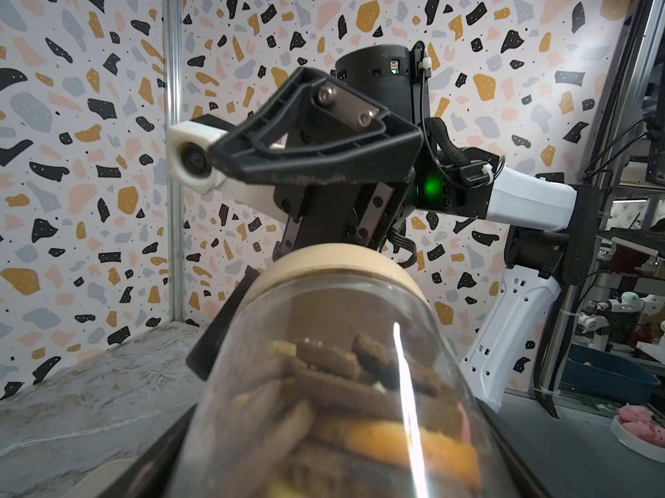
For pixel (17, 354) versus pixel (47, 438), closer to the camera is pixel (47, 438).
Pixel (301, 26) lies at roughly 70.8 centimeters from the camera.
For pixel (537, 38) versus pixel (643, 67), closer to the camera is pixel (643, 67).
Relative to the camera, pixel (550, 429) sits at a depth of 54.4 centimeters.
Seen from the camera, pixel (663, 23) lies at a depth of 48.6 centimeters.
